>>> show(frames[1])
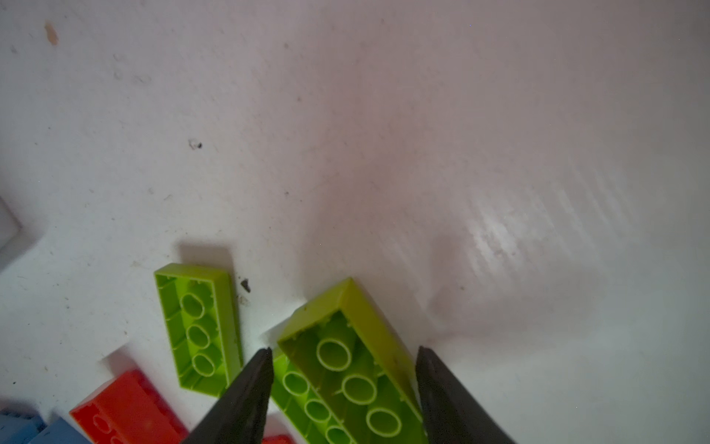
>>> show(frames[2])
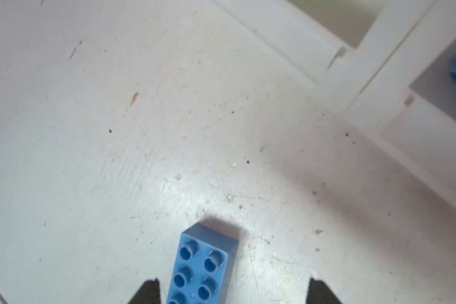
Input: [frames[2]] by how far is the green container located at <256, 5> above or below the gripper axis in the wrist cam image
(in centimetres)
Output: up: 8.0
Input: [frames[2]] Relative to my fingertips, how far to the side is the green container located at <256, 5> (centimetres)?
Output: right: 1.4
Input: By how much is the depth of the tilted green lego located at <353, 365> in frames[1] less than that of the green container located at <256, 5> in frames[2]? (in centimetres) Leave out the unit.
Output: 3.5
